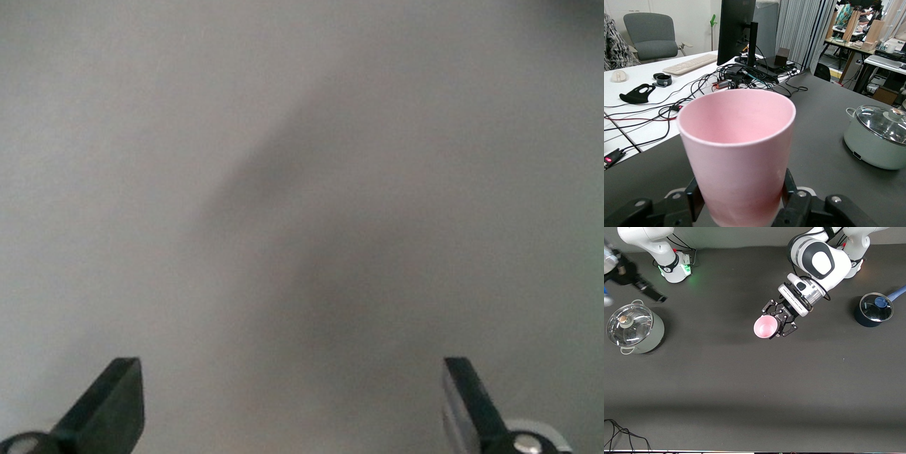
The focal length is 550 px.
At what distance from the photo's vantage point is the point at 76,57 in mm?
615

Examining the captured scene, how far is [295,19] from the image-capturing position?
1.905 feet

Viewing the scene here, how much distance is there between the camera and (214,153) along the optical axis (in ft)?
2.146

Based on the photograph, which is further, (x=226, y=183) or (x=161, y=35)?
(x=226, y=183)

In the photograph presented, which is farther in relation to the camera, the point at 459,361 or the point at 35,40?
the point at 35,40

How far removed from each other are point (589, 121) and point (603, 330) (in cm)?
29.4

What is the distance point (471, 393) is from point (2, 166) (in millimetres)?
694

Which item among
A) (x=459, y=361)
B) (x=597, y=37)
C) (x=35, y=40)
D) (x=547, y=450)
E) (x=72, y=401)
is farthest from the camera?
(x=72, y=401)

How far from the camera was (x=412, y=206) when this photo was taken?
66.8 cm

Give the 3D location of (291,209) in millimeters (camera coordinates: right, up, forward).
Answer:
(-13, 22, 679)

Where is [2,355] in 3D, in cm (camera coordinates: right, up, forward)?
(-43.1, -18.4, 80.8)

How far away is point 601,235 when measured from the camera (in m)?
0.668

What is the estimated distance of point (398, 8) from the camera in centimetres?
56.9

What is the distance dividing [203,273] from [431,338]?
31.7 cm

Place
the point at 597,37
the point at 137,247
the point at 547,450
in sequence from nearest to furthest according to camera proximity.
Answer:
the point at 547,450 < the point at 597,37 < the point at 137,247

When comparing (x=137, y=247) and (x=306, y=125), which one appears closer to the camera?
(x=306, y=125)

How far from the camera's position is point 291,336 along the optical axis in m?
0.761

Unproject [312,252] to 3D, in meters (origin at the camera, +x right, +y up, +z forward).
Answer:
(0.014, -0.031, 0.703)

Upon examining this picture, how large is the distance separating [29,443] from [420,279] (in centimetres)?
62.9

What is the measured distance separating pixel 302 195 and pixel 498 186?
0.778 ft

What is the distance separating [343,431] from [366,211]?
0.356 meters

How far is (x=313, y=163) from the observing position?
2.136 feet

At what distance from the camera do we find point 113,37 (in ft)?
1.976
